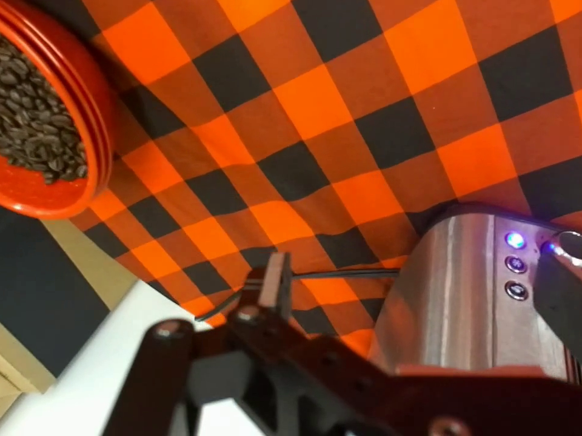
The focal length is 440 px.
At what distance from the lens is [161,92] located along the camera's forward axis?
0.315 meters

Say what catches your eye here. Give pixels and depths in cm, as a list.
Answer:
- blue-lit button [515,240]: 24.3 cm
- round knob [575,246]: 22.5 cm

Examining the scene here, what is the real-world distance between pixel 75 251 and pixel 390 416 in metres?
0.880

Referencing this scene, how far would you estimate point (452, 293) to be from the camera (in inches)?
8.79

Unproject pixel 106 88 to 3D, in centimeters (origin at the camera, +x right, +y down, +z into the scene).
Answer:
(-12.5, -8.8, 31.4)

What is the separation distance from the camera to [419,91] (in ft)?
0.820

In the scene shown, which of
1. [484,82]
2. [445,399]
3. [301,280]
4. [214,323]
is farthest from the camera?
[214,323]

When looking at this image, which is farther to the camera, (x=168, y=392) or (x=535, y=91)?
(x=535, y=91)

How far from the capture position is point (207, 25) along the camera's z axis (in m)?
0.272

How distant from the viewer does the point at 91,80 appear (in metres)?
0.294

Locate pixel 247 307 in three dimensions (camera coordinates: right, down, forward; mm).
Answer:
(-11, 24, 118)

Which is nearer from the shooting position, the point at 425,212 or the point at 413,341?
the point at 413,341

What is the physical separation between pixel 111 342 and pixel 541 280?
0.840 meters

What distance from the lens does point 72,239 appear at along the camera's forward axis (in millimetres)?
849

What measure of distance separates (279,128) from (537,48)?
0.158 m

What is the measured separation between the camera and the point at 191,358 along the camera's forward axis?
10.1 centimetres

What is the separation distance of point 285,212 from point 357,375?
26.2 cm

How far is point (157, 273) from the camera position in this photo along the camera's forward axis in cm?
46.0
